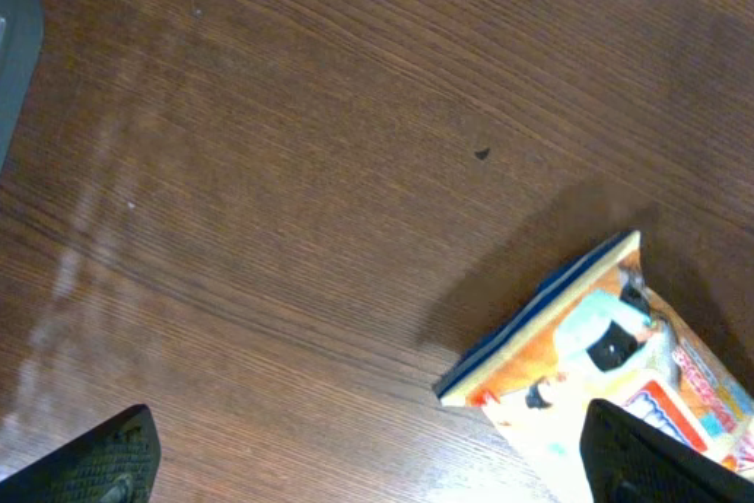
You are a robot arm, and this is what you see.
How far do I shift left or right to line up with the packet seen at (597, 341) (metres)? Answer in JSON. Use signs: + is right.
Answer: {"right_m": 0.115}
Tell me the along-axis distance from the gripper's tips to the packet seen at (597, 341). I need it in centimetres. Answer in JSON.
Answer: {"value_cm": 12.9}
